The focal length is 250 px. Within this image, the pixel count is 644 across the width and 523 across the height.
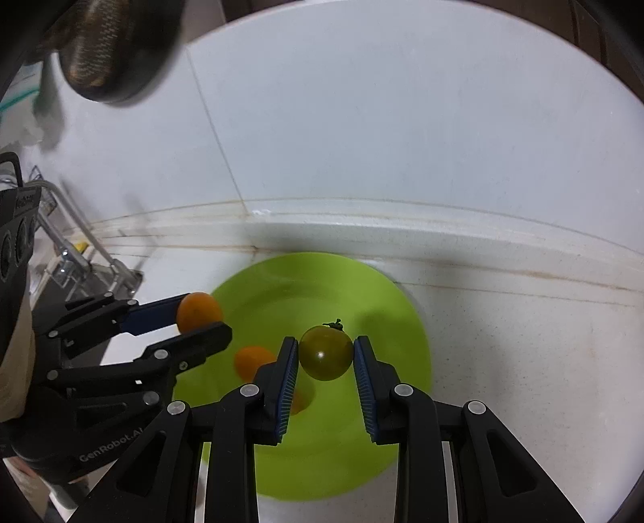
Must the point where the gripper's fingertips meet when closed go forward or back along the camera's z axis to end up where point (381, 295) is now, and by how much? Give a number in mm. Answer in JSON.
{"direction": "forward", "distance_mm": 75}

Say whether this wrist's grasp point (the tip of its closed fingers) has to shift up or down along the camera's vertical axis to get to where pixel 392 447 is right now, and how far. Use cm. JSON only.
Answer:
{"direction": "down", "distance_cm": 7.4}

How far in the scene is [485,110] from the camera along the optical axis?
12.1 cm

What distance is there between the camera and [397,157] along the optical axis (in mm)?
177

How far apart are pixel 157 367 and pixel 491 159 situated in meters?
0.253

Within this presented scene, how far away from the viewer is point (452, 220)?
8.06 inches

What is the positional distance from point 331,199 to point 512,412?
9.94 inches

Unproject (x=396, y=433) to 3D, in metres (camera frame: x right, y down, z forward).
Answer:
(0.021, 0.046, 0.061)

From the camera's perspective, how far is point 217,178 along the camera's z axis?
9.21 inches

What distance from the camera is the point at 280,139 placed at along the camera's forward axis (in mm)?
187

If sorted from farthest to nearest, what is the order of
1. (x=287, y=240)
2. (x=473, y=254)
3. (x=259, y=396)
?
(x=287, y=240) > (x=473, y=254) > (x=259, y=396)

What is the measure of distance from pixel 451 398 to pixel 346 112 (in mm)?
232

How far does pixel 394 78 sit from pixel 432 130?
4.9 centimetres

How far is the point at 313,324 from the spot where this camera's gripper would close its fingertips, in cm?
8.4

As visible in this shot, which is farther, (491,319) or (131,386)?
(491,319)

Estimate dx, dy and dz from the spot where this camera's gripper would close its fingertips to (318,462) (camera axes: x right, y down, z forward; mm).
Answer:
(-6, 90, 6)

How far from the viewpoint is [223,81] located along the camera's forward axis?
144mm

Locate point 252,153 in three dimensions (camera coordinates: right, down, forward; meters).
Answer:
(-0.068, -0.114, 0.202)

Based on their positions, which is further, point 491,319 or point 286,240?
point 286,240

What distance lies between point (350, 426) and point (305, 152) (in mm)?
219

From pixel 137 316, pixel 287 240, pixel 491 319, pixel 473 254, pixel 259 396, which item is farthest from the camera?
pixel 287 240

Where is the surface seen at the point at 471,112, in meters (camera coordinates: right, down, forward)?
(0.106, -0.119, 0.127)

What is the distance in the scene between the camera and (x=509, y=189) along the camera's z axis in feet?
0.536

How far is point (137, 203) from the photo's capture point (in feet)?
0.954

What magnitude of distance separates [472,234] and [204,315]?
229mm

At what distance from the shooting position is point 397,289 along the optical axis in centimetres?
20.1

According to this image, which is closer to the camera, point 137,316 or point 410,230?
point 137,316
